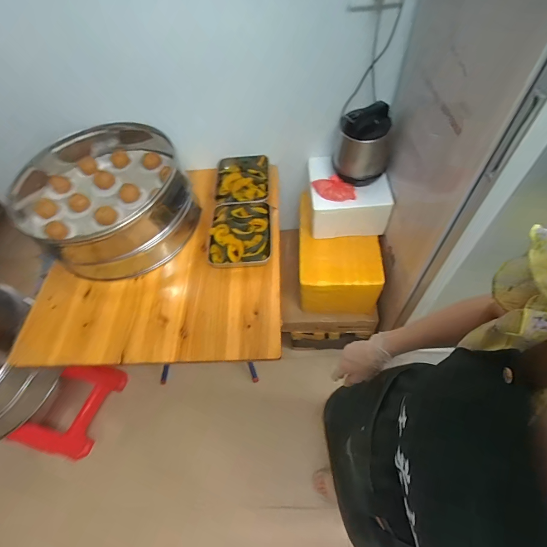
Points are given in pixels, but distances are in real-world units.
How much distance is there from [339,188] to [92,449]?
4.868 feet

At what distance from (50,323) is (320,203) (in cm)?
91.5

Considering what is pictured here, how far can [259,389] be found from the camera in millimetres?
1448

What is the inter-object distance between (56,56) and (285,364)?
4.942 ft

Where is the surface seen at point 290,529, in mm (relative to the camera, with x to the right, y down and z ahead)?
(62, 962, 1153)

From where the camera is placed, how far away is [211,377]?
4.797 ft

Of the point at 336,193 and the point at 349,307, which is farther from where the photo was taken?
the point at 349,307

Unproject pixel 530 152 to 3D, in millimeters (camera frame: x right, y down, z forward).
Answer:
(419, -196, 499)

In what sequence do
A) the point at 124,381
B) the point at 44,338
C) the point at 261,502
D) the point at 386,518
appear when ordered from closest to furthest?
the point at 386,518 < the point at 44,338 < the point at 261,502 < the point at 124,381

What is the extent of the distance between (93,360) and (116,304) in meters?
0.165

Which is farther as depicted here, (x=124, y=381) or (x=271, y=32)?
(x=124, y=381)

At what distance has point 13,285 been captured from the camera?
5.917 ft

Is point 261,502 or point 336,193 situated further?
point 261,502

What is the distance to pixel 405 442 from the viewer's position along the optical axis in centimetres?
33.1

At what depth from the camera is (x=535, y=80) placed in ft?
1.410

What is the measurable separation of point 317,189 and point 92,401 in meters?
1.336

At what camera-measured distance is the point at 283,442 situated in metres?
1.348

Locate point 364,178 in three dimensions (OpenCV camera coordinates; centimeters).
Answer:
(30.5, -32.0, 102.8)

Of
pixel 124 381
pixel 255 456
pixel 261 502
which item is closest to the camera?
pixel 261 502

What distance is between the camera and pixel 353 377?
2.048 feet

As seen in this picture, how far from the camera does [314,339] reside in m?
1.361

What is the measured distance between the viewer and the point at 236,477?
4.088ft

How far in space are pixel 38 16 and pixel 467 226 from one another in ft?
4.538
